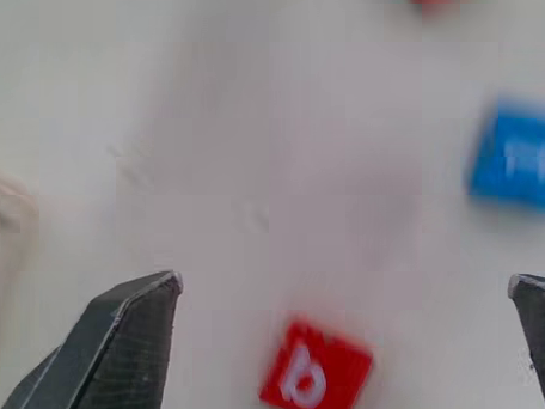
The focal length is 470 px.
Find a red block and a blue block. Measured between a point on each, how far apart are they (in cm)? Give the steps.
Red block: at (320, 371), depth ~ 15.9 cm
Blue block: at (530, 151), depth ~ 15.4 cm
Gap across the image ~ 10.0 cm
Depth gap = 15.9 - 15.4 = 0.5 cm
Distance = sqrt(gap across the image**2 + depth gap**2) = sqrt(10.0**2 + 0.5**2) = 10.0 cm
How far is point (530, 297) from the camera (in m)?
0.093
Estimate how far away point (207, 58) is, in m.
0.165
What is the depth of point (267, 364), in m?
0.159
